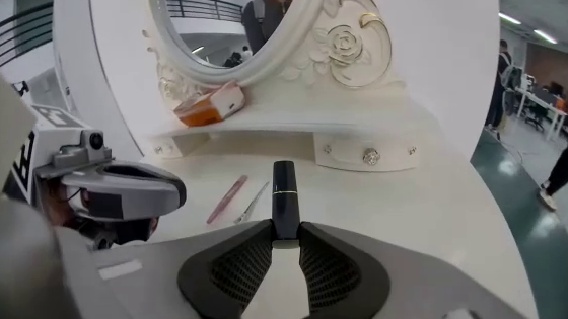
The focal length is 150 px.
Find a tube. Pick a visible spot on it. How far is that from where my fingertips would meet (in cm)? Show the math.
Where the fingertips would meet: at (279, 222), depth ≈ 10.7 cm
Tube: at (284, 193), depth ≈ 12.1 cm
Forward = object depth − fingertip depth = 12.1 − 10.7 = 1.4 cm
Right of the fingertips ≈ 0.4 cm
Down from the fingertips ≈ -1.8 cm
Total distance = √(forward² + right² + down²) = √(1.4² + 0.4² + (-1.8)²) = 2.3 cm
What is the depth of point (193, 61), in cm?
34.3
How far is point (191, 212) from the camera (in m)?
0.227
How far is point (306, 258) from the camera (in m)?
0.094
